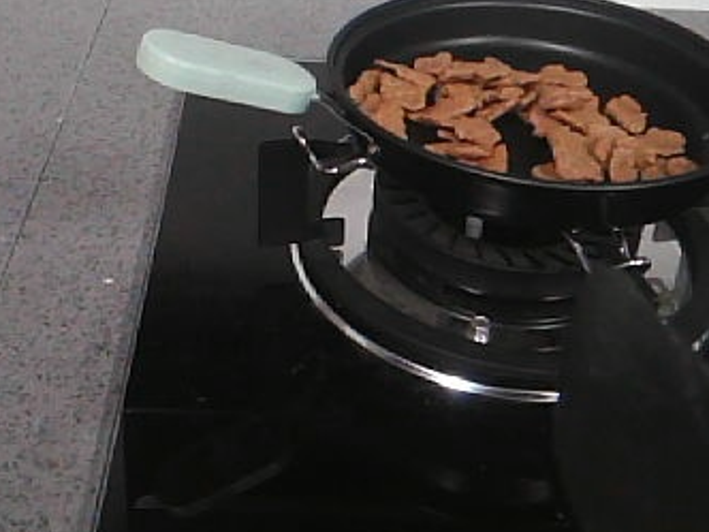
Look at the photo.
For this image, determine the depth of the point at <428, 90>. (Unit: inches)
From the viewpoint of this photo, the point at <428, 90> is 16.9 inches away.
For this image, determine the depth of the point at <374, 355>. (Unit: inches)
From the viewpoint of this photo, the point at <374, 355> is 16.0 inches away.
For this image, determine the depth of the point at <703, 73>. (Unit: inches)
From the viewpoint of this photo, the point at <703, 73> is 17.4 inches away.
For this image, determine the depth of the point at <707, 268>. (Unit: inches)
From the viewpoint of this photo, the point at <707, 268> is 17.6 inches away.
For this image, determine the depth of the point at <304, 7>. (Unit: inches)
From the viewpoint of this photo, the point at <304, 7> is 25.7 inches away.
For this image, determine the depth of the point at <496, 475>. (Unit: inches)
From the viewpoint of this photo, the point at <496, 475> is 14.5 inches away.
